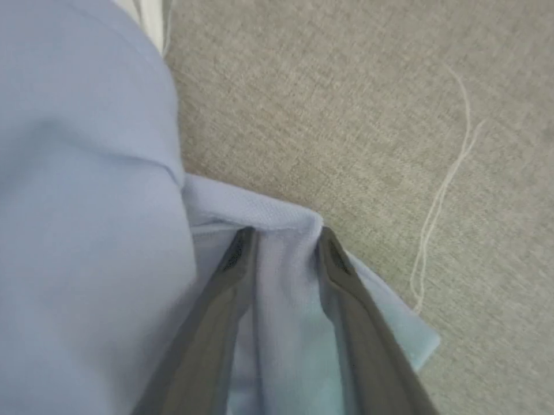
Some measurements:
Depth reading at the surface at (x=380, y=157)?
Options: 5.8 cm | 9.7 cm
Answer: 9.7 cm
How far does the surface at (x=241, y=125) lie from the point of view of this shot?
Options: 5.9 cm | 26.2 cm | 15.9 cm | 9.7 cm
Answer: 9.7 cm
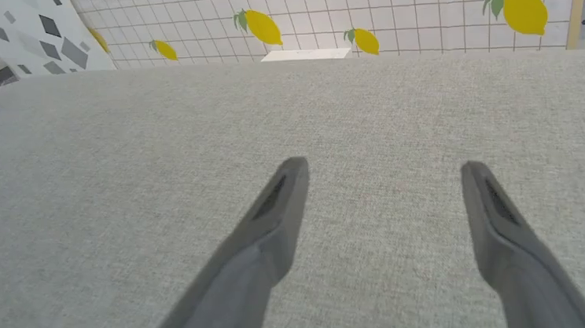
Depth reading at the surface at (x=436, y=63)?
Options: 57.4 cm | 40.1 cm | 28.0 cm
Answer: 28.0 cm
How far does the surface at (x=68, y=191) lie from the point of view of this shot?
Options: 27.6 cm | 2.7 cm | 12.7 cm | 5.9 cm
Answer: 27.6 cm
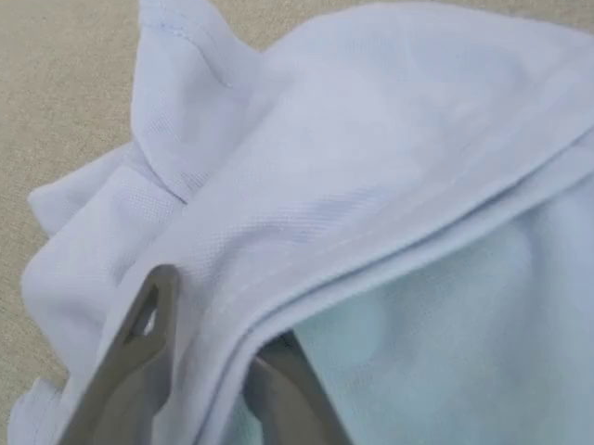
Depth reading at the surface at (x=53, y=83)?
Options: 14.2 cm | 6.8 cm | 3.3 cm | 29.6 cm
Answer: 29.6 cm
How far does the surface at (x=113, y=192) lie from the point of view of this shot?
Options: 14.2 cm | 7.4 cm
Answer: 14.2 cm
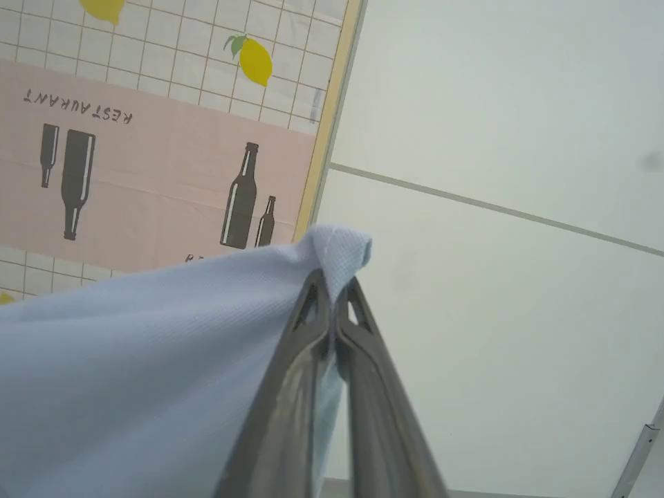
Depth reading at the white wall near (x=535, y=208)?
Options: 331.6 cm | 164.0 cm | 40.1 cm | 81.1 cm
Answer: 81.1 cm
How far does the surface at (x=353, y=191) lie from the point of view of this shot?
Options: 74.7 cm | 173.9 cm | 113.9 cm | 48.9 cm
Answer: 74.7 cm
